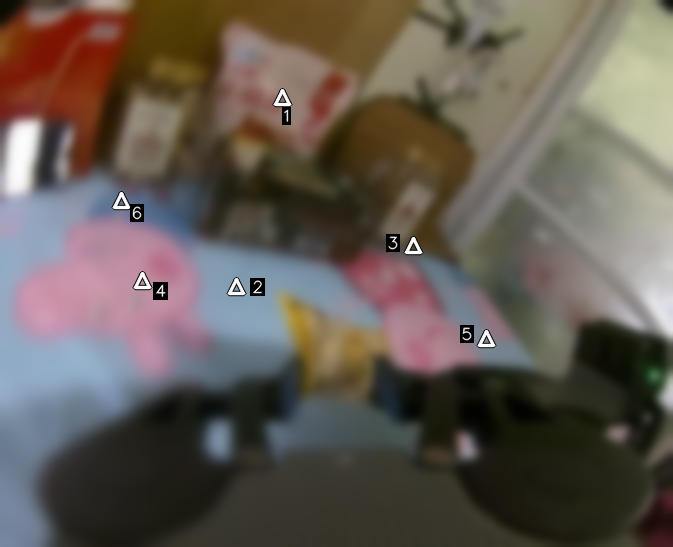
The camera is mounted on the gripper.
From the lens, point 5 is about 46 cm away.
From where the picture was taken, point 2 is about 27 cm away.
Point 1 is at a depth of 37 cm.
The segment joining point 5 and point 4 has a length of 47 cm.
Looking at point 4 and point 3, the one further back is point 3.
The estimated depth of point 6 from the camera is 27 cm.
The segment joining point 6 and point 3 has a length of 49 cm.
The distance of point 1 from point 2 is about 28 cm.
